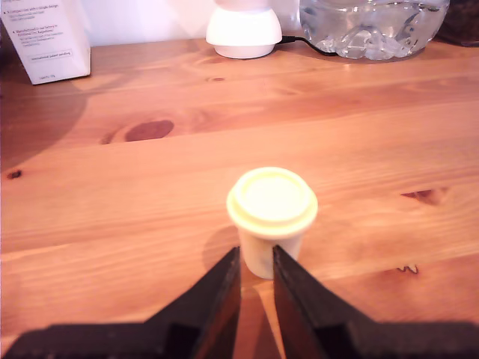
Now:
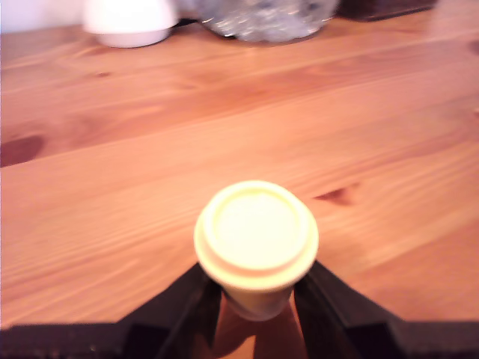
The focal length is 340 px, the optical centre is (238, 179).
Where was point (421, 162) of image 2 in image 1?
out of view
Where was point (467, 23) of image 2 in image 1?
out of view
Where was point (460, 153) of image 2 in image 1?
out of view
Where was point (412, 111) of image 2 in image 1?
out of view
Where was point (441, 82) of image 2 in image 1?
out of view
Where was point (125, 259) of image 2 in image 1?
hidden
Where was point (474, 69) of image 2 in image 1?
out of view
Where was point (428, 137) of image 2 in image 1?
out of view
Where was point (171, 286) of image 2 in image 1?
on the gripper
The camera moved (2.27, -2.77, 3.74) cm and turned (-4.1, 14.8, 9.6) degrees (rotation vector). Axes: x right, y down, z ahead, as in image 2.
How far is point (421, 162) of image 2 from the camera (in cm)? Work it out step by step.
Match in image 1: out of view, so can't triangulate
Estimated depth ≈ 20.3 cm
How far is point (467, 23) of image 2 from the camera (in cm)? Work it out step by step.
Match in image 1: out of view, so can't triangulate
Estimated depth ≈ 39.1 cm
